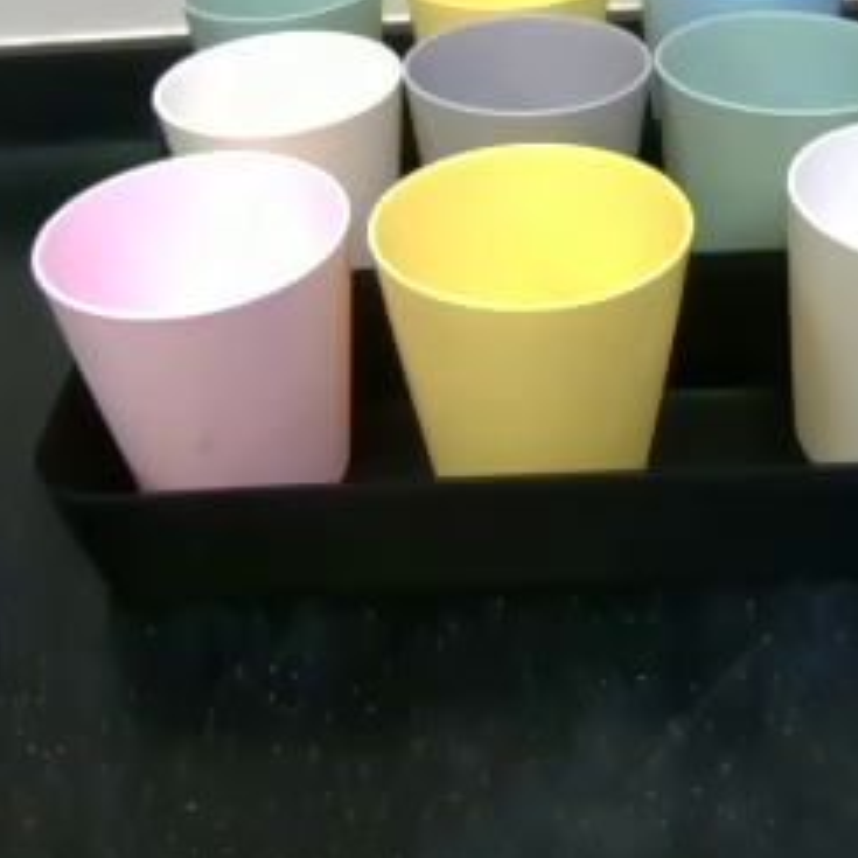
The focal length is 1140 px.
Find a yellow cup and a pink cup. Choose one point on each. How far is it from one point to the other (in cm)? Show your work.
Yellow cup: at (530, 236), depth ≈ 30.1 cm
Pink cup: at (194, 278), depth ≈ 31.5 cm
Difference across the image ≈ 9.3 cm
Depth difference = 31.5 − 30.1 = 1.4 cm
Distance = √(difference across the image² + depth difference²) = √(9.3² + 1.4²) = 9.4 cm
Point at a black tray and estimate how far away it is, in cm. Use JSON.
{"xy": [730, 513], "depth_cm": 27.1}
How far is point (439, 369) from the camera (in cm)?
26.0
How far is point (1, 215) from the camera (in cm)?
47.9
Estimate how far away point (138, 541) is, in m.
0.28
